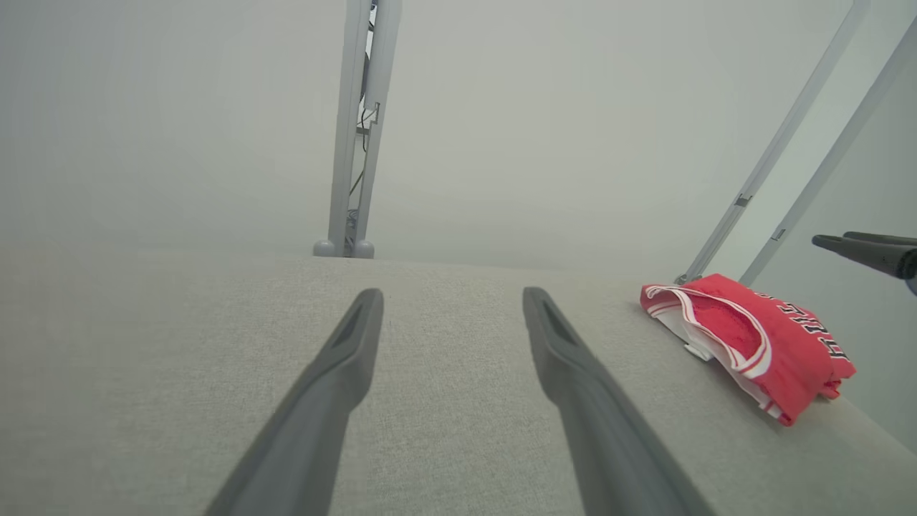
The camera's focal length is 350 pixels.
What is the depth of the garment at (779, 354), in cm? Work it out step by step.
Real size ≈ 20.1 cm
Edge pixels: (688, 283), (834, 397)
Size in the image = √((834 − 688)² + (397 − 283)²) = 185 px
Depth = focal length × real size ÷ size in the image = 350 × 20.1 ÷ 185 = 38.0 cm
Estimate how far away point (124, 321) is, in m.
0.244
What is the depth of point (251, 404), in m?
0.210
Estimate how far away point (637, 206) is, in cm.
85.4
